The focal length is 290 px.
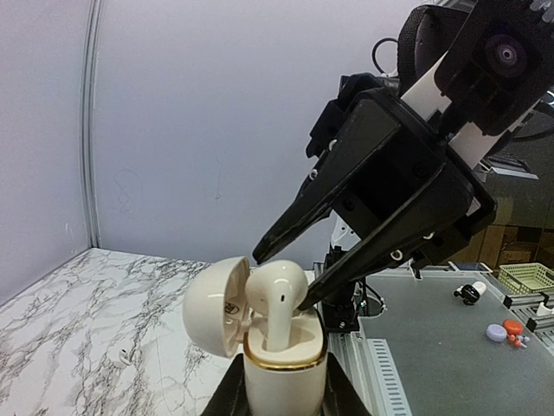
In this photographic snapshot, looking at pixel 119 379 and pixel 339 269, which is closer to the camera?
pixel 339 269

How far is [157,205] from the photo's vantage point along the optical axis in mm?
812

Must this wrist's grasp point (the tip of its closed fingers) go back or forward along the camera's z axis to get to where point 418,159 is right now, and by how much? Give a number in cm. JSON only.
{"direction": "forward", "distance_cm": 2.3}

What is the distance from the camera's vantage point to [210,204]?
0.80 metres

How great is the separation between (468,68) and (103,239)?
103.5 centimetres

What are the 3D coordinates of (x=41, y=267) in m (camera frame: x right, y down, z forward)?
(-0.662, 0.146, 0.604)

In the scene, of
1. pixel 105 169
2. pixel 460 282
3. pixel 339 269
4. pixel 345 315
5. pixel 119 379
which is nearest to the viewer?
pixel 339 269

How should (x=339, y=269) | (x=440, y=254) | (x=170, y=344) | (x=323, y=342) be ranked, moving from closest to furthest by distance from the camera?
(x=323, y=342), (x=339, y=269), (x=440, y=254), (x=170, y=344)

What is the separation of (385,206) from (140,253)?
88.2 centimetres

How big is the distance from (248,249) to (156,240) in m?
0.29

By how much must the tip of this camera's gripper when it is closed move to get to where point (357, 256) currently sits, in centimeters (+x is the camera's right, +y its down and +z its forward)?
(2.7, -3.8, 1.1)

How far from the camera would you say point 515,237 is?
243.8cm

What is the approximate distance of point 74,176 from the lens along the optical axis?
2.445 ft

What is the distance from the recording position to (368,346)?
477 millimetres

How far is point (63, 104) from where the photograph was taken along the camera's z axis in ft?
2.12

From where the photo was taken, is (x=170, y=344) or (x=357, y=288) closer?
(x=170, y=344)

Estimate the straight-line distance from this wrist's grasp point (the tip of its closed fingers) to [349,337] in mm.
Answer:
464

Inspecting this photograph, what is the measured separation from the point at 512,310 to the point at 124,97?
1.22 m

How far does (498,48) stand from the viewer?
6.8 centimetres

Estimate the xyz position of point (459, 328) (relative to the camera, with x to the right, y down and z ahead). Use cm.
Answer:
(37.4, 24.3, 50.8)

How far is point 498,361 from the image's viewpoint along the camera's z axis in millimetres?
394

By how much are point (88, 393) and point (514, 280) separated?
4.047 feet

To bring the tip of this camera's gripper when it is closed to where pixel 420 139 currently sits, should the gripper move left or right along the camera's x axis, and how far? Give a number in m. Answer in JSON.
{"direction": "right", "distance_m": 0.058}

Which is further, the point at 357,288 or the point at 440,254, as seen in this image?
the point at 357,288

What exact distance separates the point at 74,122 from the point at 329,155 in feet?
3.03

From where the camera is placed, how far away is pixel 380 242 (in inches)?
4.10

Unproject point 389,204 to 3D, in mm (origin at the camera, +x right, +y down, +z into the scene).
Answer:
(56, -5, 144)
